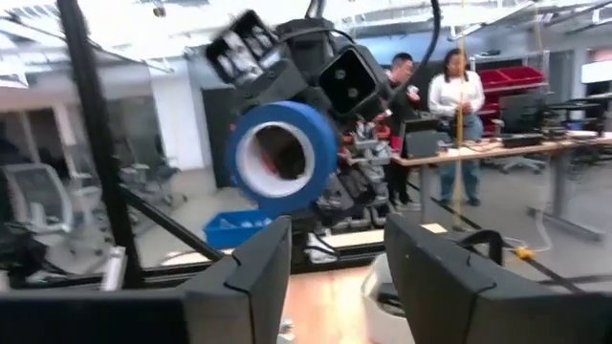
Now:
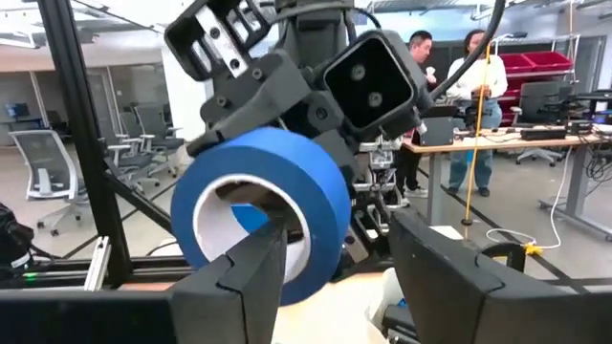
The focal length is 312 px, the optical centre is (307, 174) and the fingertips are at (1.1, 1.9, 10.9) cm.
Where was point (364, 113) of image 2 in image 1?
[347, 102]
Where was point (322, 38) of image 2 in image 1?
[312, 54]
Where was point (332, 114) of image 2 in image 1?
[323, 101]
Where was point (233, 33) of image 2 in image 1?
[251, 50]
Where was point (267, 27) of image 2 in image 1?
[275, 45]
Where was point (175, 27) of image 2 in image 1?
[211, 45]
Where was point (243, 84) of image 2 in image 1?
[260, 82]
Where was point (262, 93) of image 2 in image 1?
[275, 85]
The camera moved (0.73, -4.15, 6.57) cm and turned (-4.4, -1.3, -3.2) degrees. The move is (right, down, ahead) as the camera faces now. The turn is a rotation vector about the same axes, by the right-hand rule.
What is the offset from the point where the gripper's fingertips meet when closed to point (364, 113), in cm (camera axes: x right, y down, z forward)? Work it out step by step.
Same point in image 1: (347, 102)
Lens distortion: small
Corrected for the turn = (347, 102) rotated by (4.4, 1.3, 3.2) degrees = (360, 79)
Parallax in y = 79 - 113 = -34 px
Pixels from centre = 79 - 174 = -95 px
Depth = (focal length * move down - pixels from centre * move ahead) / parallax = (312 * (-4.15) - (-95) * 6.57) / (-34) = (-1294.8 - (-624.15)) / (-34) = -670.65 / (-34) = 19.7 cm
Right of the camera = (x - centre x) * depth / focal length = (364 - 307) * 19.7 / 312 = 3.6 cm
Down from the camera = (y - centre y) * depth / focal length = (113 - 174) * 19.7 / 312 = -3.9 cm
Offset = (right, down, depth) - fingertips = (3.6, -3.9, 19.7) - (1.1, 1.9, 10.9) = (2.5, -5.8, 8.8) cm
If I closed now, would that point be between the fingertips? no
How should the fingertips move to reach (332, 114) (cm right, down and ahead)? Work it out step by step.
Same point in image 1: (323, 101)
Lens distortion: small
Corrected for the turn = (323, 101) rotated by (4.4, 1.3, 3.2) degrees = (335, 76)
Parallax in y = 76 - 114 = -38 px
Pixels from centre = 76 - 174 = -98 px
Depth = (focal length * move down - pixels from centre * move ahead) / parallax = (312 * (-4.15) - (-98) * 6.57) / (-38) = (-1294.8 - (-643.86)) / (-38) = -650.94 / (-38) = 17.1 cm
Right of the camera = (x - centre x) * depth / focal length = (332 - 307) * 17.1 / 312 = 1.4 cm
Down from the camera = (y - centre y) * depth / focal length = (114 - 174) * 17.1 / 312 = -3.3 cm
Offset = (right, down, depth) - fingertips = (1.4, -3.3, 17.1) - (1.1, 1.9, 10.9) = (0.3, -5.2, 6.2) cm
If I closed now, would that point be between the fingertips? no
